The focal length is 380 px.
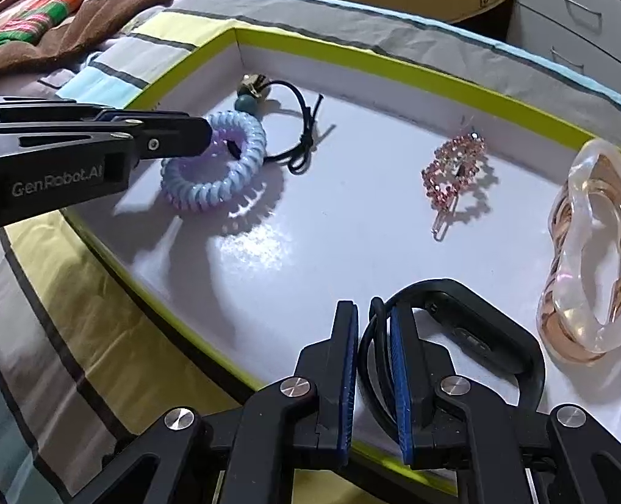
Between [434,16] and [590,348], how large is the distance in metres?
0.819

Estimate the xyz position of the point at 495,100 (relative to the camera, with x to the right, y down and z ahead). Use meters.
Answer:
(0.083, -0.069, 0.147)

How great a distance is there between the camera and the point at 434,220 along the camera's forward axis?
153 mm

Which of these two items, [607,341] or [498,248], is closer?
[607,341]

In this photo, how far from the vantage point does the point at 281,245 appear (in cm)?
15.9

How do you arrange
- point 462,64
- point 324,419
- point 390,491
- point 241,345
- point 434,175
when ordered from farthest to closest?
point 462,64 → point 434,175 → point 241,345 → point 390,491 → point 324,419

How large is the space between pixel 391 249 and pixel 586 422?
104mm

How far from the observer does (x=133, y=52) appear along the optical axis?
28.4 cm

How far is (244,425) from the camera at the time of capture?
0.073 meters

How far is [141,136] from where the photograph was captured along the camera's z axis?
0.134 meters

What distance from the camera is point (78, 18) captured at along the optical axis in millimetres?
509

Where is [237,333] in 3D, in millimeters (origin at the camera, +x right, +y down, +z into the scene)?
(-29, 32, 143)

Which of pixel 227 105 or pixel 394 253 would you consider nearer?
pixel 394 253

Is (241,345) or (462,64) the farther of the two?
(462,64)

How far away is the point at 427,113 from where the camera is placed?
0.573ft

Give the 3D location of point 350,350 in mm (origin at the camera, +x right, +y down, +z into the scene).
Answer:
(10, 27, 101)

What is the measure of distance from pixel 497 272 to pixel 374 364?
6.3cm

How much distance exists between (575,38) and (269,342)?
0.922m

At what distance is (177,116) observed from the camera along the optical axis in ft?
0.519

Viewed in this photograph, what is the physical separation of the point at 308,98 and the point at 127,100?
5.72 inches

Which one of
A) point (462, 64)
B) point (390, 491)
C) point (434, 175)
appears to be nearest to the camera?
point (390, 491)

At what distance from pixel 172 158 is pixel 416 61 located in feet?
0.530

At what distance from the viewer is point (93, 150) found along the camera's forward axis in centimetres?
9.5
